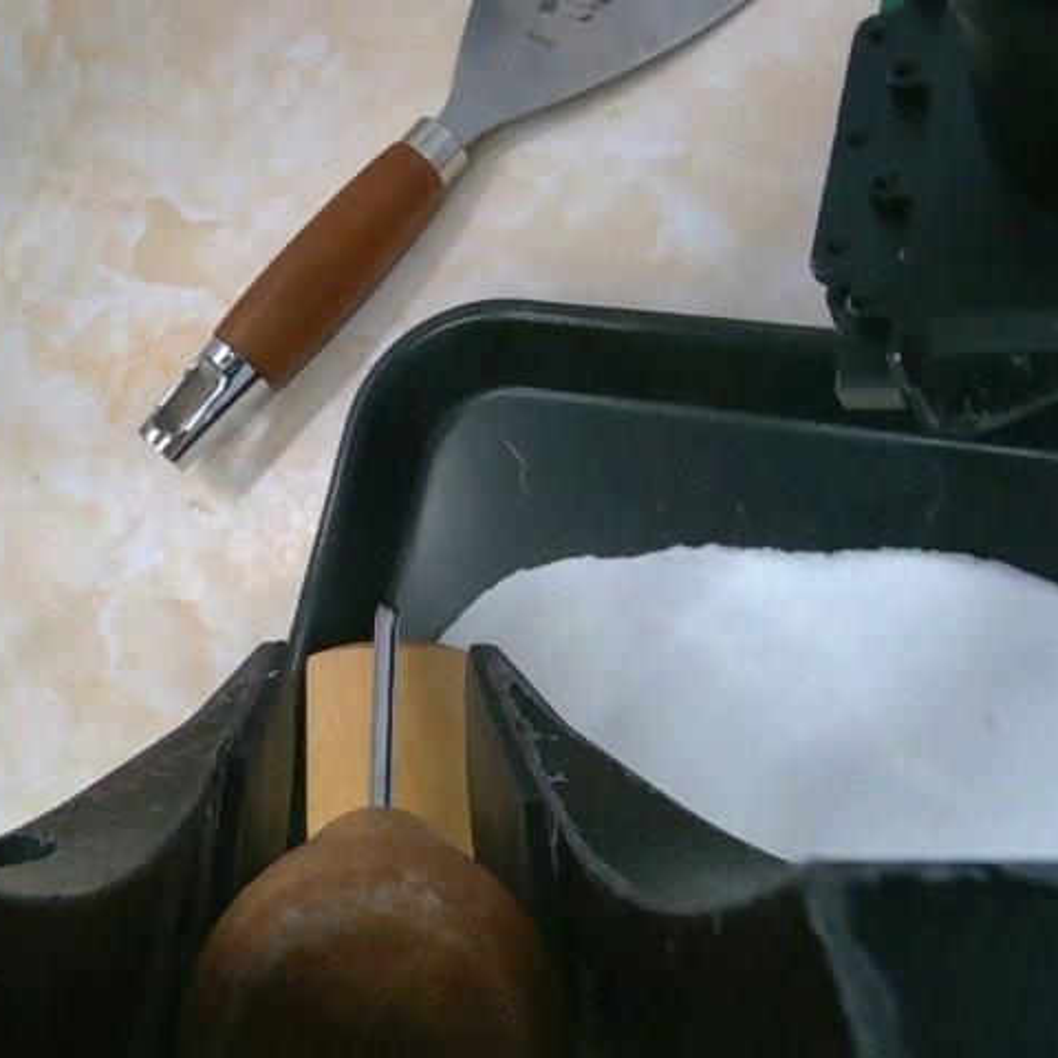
What size is the brown handle located at (329, 270) along its longest edge (inches)? Number only. 3.0
distance from the dough located at (880, 704) to the brown handle located at (329, 270) (inches)? Number only. 7.1
I need the width of the brown handle located at (329, 270). [inches] Number only. 1.0
Need to know the nearer one: the brown handle located at (329, 270) or the dough located at (880, 704). dough
